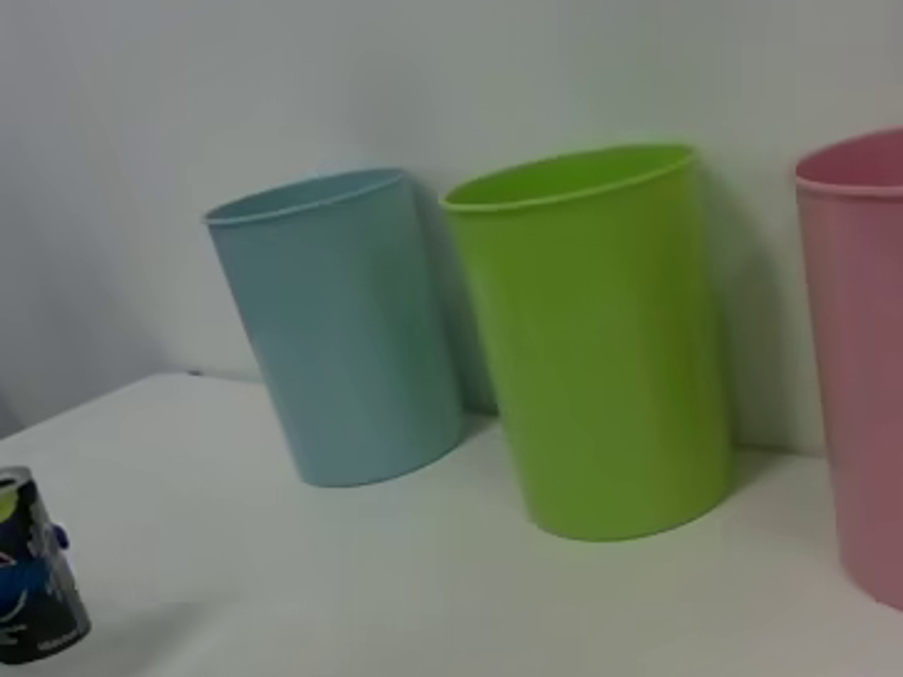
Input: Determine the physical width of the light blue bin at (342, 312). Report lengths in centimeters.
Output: roughly 14.0 centimeters
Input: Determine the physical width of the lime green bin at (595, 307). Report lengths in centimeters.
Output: roughly 14.0 centimeters
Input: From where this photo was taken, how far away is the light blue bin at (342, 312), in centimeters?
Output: Approximately 70.5 centimeters.
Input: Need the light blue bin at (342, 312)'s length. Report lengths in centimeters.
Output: It's 25.9 centimeters long.
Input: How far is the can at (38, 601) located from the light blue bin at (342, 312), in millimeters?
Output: Roughly 274 millimeters in a straight line.
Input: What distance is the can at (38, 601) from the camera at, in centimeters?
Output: It's 61.2 centimeters away.
